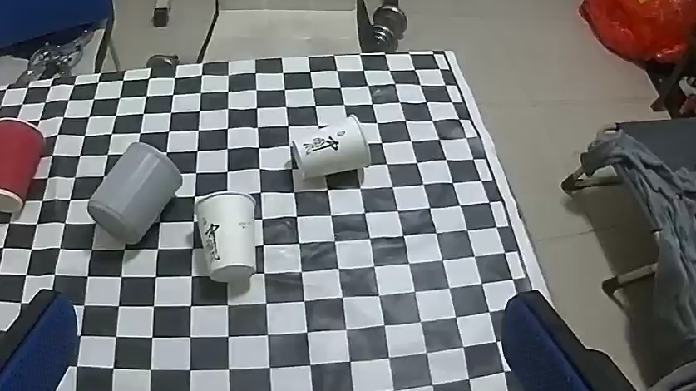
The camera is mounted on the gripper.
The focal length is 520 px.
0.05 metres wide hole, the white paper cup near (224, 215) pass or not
No
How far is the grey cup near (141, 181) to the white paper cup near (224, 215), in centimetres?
Approx. 11.0 centimetres
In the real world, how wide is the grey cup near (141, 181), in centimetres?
Approx. 8.1 centimetres
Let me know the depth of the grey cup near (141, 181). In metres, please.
Approx. 0.592 metres
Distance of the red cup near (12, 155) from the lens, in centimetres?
Approx. 62.5 centimetres
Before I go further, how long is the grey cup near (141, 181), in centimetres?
Approx. 11.6 centimetres
